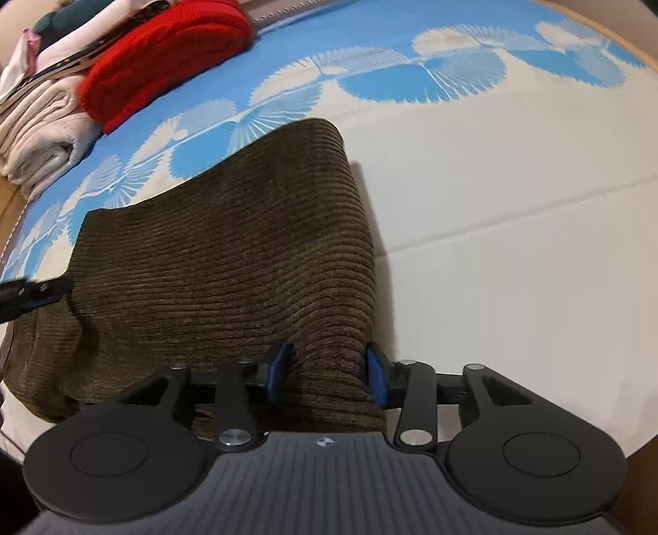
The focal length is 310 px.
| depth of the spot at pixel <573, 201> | 229 mm |
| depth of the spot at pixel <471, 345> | 205 mm |
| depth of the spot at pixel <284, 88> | 492 mm |
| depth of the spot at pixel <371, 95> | 398 mm |
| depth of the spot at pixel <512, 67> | 360 mm |
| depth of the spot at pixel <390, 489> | 44 mm |
